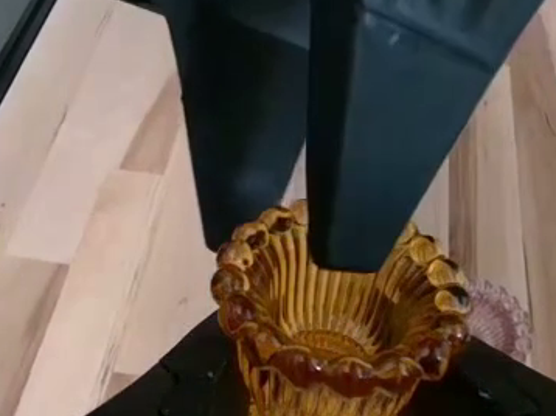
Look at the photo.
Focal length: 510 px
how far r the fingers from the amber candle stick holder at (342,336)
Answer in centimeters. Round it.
1

